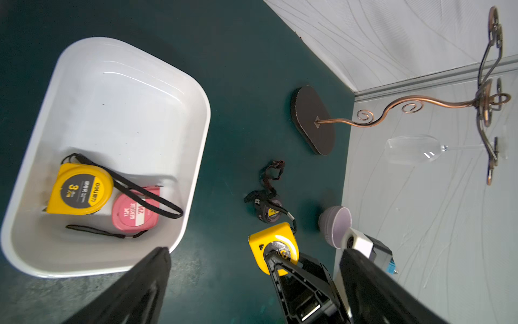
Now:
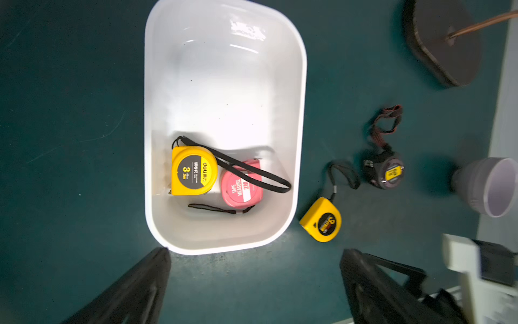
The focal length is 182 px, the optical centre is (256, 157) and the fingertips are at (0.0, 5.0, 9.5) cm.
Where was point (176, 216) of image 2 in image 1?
[46, 236]
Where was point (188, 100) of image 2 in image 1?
[95, 120]
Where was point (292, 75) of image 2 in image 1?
[198, 123]
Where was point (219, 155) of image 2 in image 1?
[118, 177]
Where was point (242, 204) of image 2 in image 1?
[133, 228]
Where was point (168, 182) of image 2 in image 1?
[45, 198]
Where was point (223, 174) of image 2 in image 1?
[117, 197]
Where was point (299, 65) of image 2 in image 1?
[203, 117]
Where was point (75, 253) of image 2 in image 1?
out of view
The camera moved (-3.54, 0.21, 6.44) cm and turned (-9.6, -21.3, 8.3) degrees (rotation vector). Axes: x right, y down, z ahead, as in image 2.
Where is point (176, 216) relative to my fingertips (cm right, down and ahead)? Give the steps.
Same point in image 1: (46, 236)
Lens distortion: small
With the camera's turn undone = (46, 236) rotated by (9.6, 21.3, -8.3) degrees = (173, 204)
Disparity in y = 204 − 216 = -12 px
Pixels from centre = 204 − 157 = 47 px
Depth = (focal length × move down − pixels from centre × move ahead) / disparity = (182 × 0.21 − 47 × 6.44) / (-12) = (38.22 − 302.68) / (-12) = -264.46 / (-12) = 22.0 cm
Right of the camera ≈ -9.7 cm
Down from the camera ≈ 6.7 cm
Offset = (right, down, depth) − fingertips = (-9.7, 6.7, 22.0) − (0.0, 5.0, 9.5) = (-9.7, 1.7, 12.5) cm
Between the fingers? no
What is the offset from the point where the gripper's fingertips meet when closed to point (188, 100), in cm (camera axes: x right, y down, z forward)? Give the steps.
Same point in image 1: (95, 120)
Lens distortion: small, but non-square pixels can throw off triangulation
Estimated depth ≈ 23.0 cm
Right of the camera ≈ -8.5 cm
Down from the camera ≈ -6.8 cm
Offset = (right, down, depth) − fingertips = (-8.5, -6.8, 23.0) − (0.0, 5.0, 9.5) = (-8.5, -11.8, 13.5) cm
Between the fingers? no
